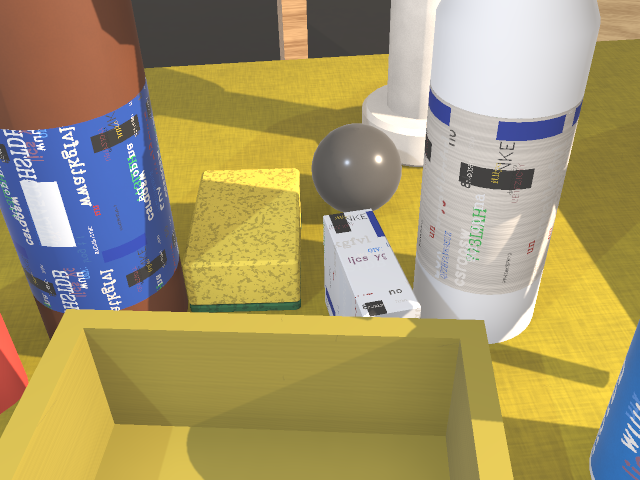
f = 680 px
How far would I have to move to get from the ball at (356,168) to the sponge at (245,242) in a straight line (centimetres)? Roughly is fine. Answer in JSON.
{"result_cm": 10}
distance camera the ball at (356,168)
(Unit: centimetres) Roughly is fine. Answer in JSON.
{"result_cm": 47}
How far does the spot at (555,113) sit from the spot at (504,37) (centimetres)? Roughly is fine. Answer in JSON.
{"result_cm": 5}
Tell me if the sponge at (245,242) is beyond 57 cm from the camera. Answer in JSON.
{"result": false}
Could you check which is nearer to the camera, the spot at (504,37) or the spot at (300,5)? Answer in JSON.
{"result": "spot at (504,37)"}
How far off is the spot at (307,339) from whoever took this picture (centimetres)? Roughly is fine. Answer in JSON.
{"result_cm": 32}
